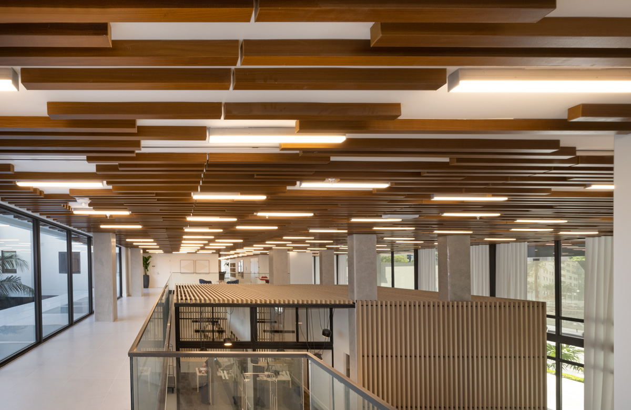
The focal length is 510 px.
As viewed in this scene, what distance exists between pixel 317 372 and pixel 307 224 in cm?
526

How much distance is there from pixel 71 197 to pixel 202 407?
313cm

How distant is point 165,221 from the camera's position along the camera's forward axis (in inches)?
360

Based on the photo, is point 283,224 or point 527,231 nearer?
point 283,224

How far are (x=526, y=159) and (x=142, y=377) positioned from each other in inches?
148

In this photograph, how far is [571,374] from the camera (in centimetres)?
1509

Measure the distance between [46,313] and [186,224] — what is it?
3.59m

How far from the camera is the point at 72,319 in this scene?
1284 centimetres

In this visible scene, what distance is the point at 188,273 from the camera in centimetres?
2411

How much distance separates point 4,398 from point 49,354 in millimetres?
2920

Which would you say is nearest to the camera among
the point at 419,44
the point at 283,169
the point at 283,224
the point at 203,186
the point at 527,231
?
the point at 419,44

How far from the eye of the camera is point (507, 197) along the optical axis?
240 inches

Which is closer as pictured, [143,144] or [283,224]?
[143,144]

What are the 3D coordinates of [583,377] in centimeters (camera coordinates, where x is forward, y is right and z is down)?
(1489, 788, 507)

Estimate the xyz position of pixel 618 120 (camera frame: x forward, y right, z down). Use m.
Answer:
(2.75, 1.64, -0.46)

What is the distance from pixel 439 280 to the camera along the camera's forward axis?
1228 centimetres

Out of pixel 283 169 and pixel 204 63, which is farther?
pixel 283 169

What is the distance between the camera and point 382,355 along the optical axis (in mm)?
11445

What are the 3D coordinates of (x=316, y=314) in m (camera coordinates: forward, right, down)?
(18.19, 0.03, 3.92)

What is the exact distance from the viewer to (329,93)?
2547 millimetres

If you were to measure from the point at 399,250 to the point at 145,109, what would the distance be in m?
22.2

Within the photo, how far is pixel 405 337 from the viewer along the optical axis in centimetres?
1152

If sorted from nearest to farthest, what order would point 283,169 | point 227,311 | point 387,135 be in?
point 387,135, point 283,169, point 227,311
